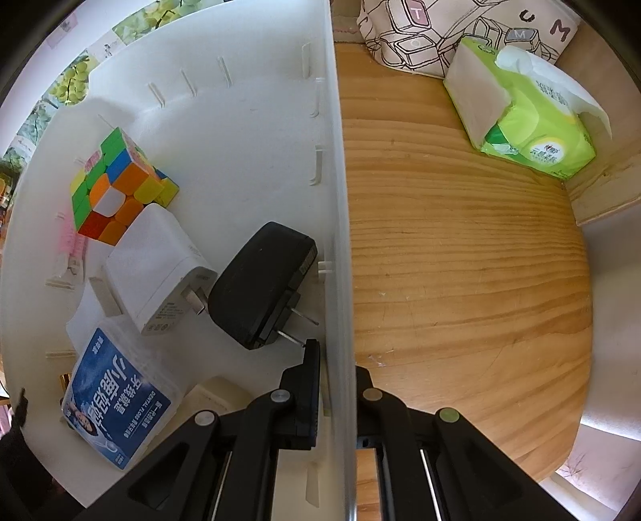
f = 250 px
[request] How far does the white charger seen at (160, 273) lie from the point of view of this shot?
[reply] about 111 mm
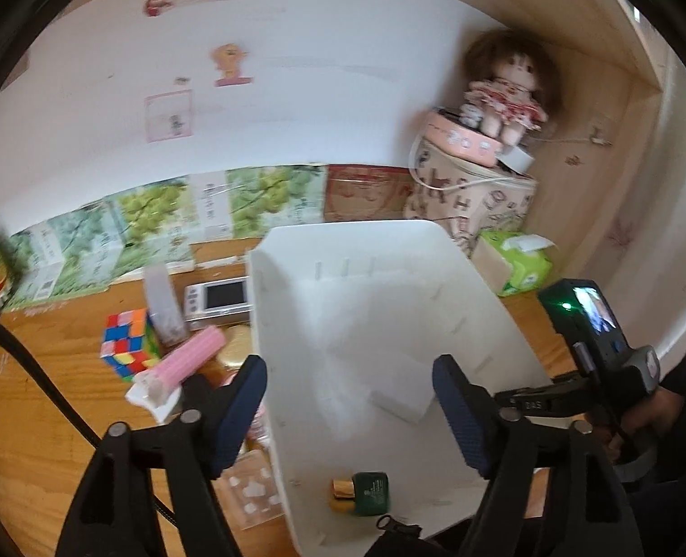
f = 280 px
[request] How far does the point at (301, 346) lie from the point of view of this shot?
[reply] about 308 mm
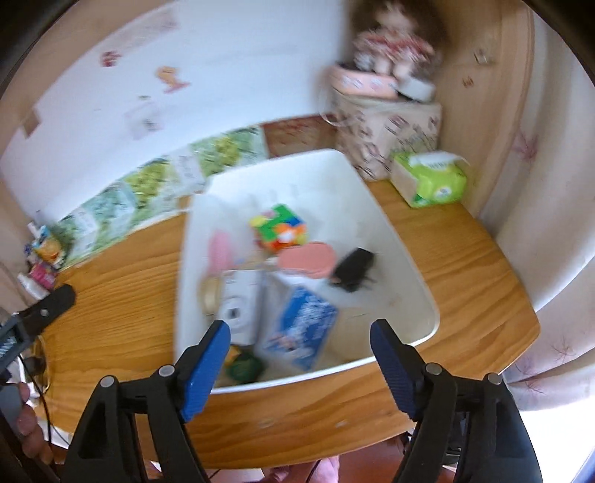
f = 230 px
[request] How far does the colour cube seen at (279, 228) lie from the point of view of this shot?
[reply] about 320 mm
